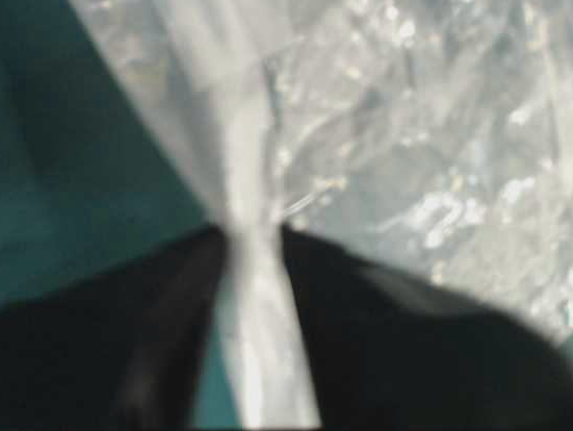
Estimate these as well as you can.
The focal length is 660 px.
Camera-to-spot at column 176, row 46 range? 0.165 m
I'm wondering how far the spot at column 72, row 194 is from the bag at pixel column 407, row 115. 0.105 m
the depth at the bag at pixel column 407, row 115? 0.199 m
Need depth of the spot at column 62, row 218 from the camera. 0.139 m
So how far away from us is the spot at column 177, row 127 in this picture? 0.168 m
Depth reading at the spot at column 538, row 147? 0.245 m
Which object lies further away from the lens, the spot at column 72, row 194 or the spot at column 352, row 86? the spot at column 352, row 86
